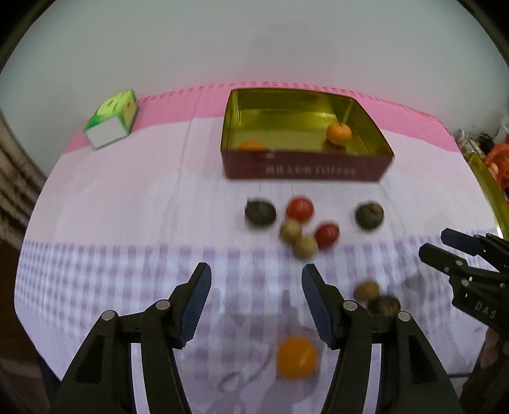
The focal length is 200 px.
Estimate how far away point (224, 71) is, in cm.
35.9
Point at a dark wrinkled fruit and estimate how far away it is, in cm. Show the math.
Location: (260, 213)
Edges: (244, 213), (276, 213)
Size in pixels = 276 - 244 = 32 px
True size ≈ 3.2 cm
Distance = focal length * true size / size in pixels = 200 * 3.2 / 32 = 20.0 cm
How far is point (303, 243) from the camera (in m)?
0.178
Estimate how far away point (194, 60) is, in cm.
32.8
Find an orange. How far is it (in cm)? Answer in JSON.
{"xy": [296, 358], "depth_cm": 12.2}
